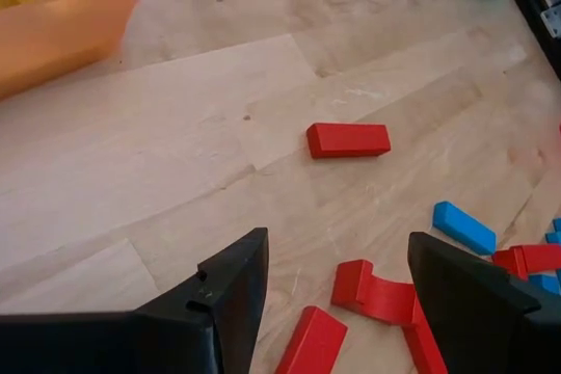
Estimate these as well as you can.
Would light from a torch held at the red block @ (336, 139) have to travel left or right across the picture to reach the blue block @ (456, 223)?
Right

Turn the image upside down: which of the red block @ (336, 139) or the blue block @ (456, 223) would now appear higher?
The blue block

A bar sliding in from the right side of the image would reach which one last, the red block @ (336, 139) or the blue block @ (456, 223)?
The red block

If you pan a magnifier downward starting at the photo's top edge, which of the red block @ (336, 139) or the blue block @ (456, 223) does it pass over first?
The red block

